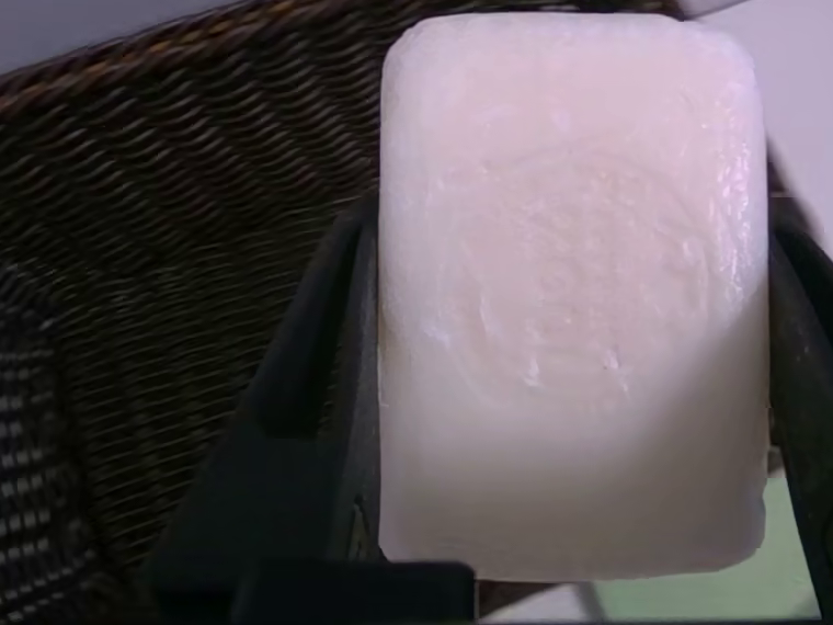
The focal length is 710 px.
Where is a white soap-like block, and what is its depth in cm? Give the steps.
Location: (574, 231)
Endpoints: (573, 14), (573, 579)
Size in the image = 579 - 14 = 565 px
Physical size ≈ 9.0 cm
Distance = focal length · physical size / size in the image = 710 · 9.0 / 565 = 11.3 cm
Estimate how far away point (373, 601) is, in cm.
6.5
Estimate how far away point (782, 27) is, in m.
0.36
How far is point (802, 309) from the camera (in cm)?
10.3
